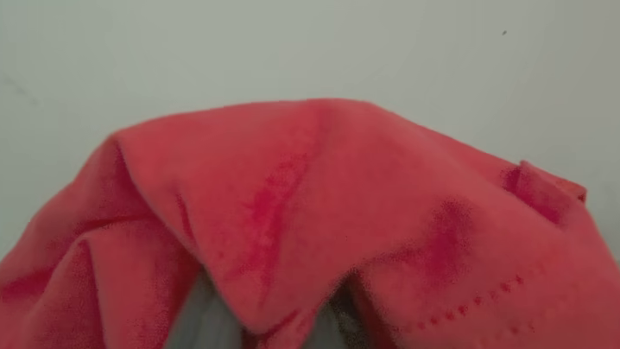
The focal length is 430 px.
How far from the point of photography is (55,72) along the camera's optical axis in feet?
1.14

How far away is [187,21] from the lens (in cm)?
36.5

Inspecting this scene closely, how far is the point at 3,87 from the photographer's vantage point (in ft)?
1.11

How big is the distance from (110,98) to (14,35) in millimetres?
89

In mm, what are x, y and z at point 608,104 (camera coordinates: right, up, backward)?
(405, 96, -594)

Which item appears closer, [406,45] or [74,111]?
[74,111]

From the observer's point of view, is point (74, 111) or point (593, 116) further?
point (593, 116)

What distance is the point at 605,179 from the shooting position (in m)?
0.67

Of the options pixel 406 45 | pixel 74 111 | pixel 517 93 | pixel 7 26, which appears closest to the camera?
pixel 7 26

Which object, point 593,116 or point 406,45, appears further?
point 593,116

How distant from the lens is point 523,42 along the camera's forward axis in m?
0.50

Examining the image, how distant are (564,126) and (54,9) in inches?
24.08

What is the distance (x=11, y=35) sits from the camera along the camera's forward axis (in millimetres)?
322

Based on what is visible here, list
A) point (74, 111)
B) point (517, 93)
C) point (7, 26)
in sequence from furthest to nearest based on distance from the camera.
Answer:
point (517, 93), point (74, 111), point (7, 26)

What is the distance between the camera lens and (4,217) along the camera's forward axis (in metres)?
0.39

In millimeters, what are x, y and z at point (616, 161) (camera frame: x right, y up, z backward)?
(463, 19, -662)

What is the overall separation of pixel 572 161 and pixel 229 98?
19.90 inches

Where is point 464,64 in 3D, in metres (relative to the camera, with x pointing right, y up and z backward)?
(0.172, 0.124, -0.484)

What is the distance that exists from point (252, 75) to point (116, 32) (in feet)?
0.42

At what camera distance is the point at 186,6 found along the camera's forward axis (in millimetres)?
359

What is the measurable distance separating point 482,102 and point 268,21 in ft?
0.93

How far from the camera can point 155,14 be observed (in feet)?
1.16

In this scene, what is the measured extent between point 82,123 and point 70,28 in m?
0.09
